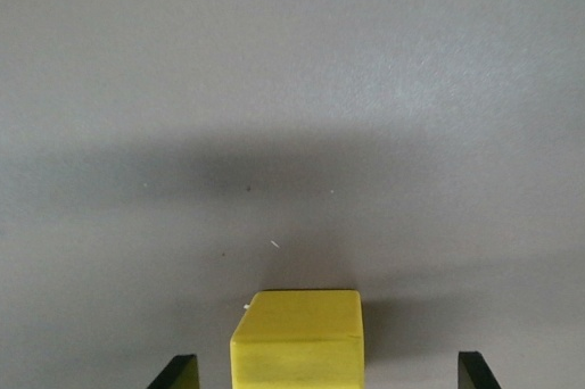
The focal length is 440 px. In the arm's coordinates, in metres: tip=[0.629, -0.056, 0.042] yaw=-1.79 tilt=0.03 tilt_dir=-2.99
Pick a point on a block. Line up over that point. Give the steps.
Block: at (298, 355)
Spot straight below the gripper: (328, 360)
Gap right in the image ≈ -0.012 m
Gap up in the image ≈ 0.002 m
Image right, in the arm's axes = (cos(yaw), sin(yaw)) = (cos(-1.79), sin(-1.79)) = (-0.217, -0.976)
Image up, in the arm's axes = (-sin(yaw), cos(yaw)) = (0.976, -0.217)
Move = gap right * image right + gap up * image up = -0.012 * (-0.217, -0.976) + 0.002 * (0.976, -0.217) = (0.005, 0.011) m
Target = tip + move = (0.629, -0.056) + (0.005, 0.011) = (0.634, -0.045) m
Distance to move = sqrt(0.005^2 + 0.011^2) = 0.012 m
Lined up already (within 0.02 m)? 0.012 < 0.02, so yes
